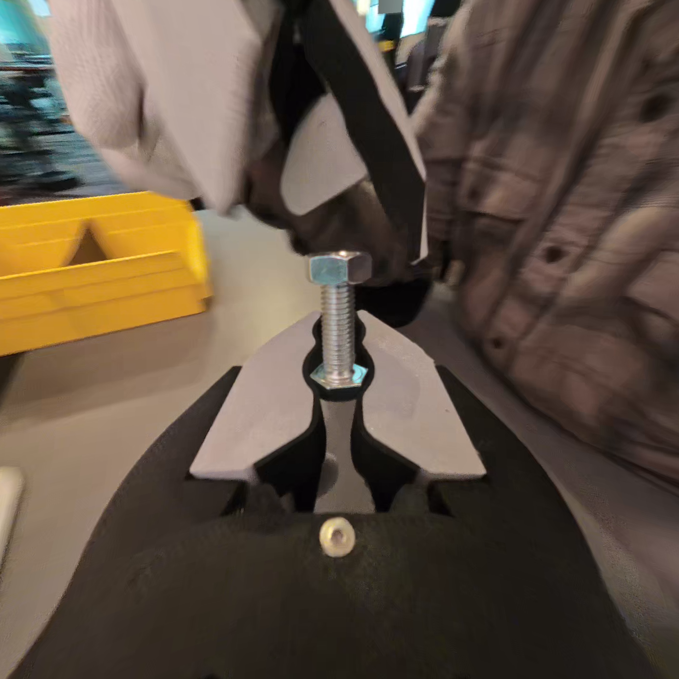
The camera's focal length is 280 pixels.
camera to the point at (430,86) distance pls
Give it in centimeters. Reply in plain English.

Its depth is about 28.4cm.

camera to the yellow bin seen at (99,268) distance pls
Give it in centimeters. Reply in plain English.

Its depth is about 30.4cm.

camera to the nut seen at (338,376) distance pls
Give it in centimeters. Reply in plain English.

Its depth is about 8.6cm.

camera to the point at (606,393) distance pls
Give it in centimeters. Reply in plain English.

Its depth is about 22.0cm.

